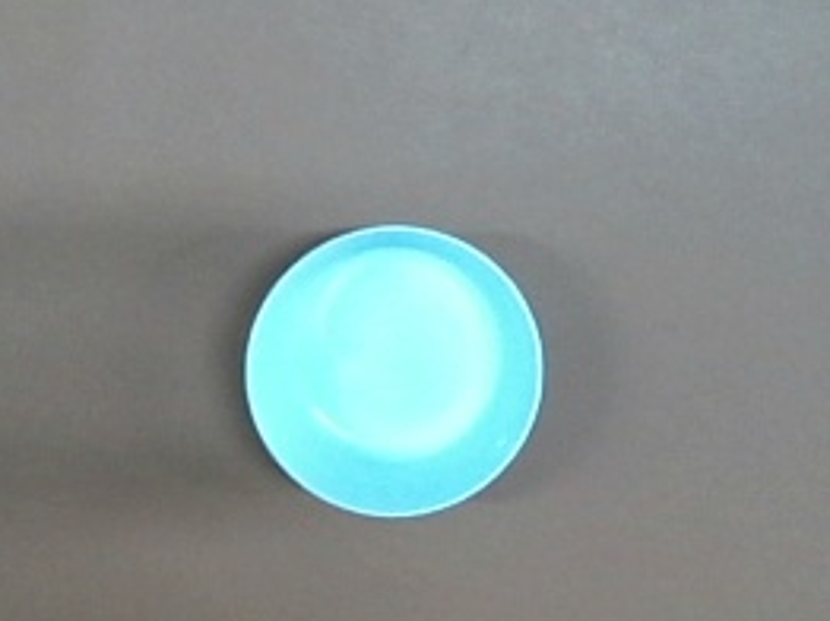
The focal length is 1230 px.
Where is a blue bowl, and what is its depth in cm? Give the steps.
Location: (391, 346)
Edges: (245, 370), (540, 370)
Apparent size = 540 - 245 = 295 px
Physical size ≈ 12.2 cm
Depth = focal length · physical size / apparent size = 1230 · 12.2 / 295 = 50.9 cm
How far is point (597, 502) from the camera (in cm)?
54.9
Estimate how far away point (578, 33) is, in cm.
49.7
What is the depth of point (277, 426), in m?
0.52
